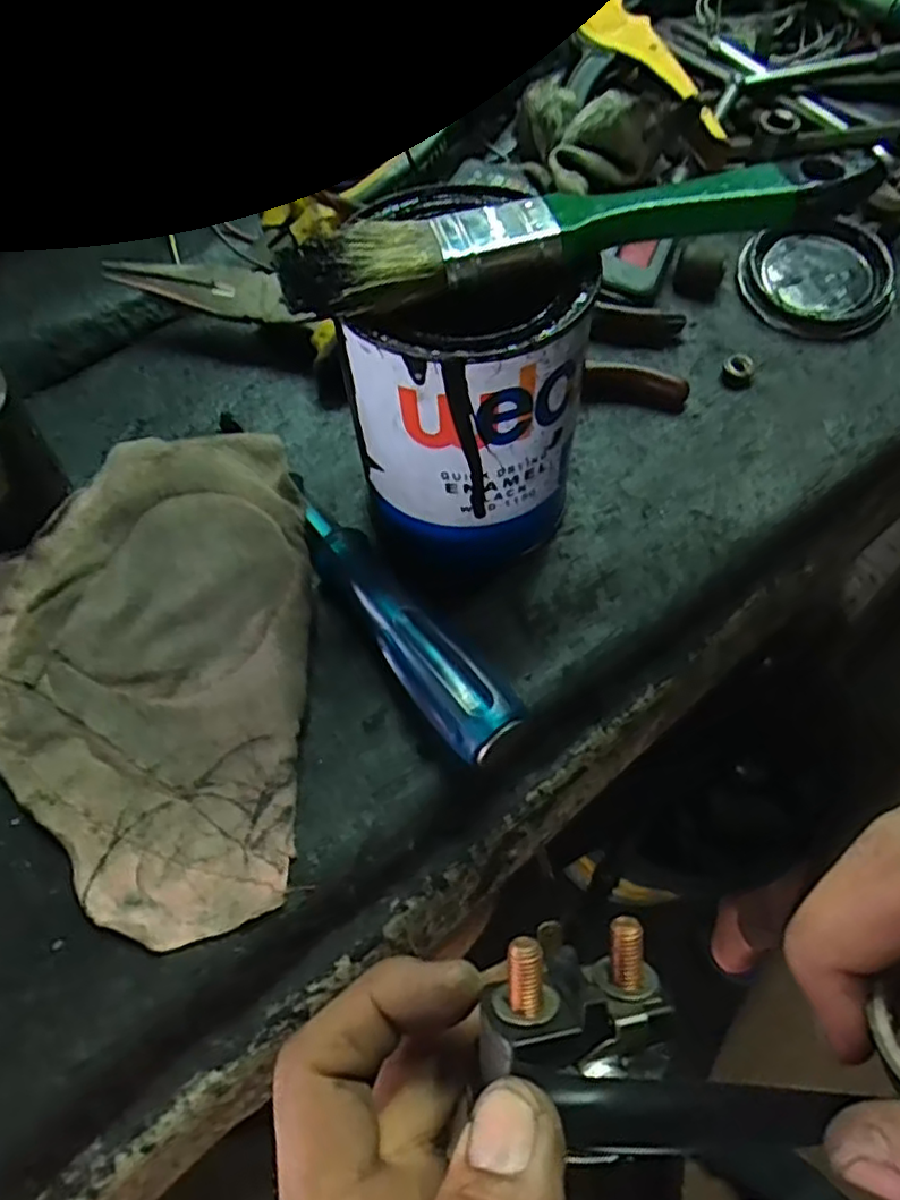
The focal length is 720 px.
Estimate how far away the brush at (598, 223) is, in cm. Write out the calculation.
Opposite edges: (278, 281), (875, 188)
True size parallel to the image plane ≈ 17.8 cm
Size in pixels = √((875 - 278)² + (281 - 188)²) = 604 px
Distance = focal length × true size / size in pixels = 720 × 17.8 / 604 = 21.2 cm
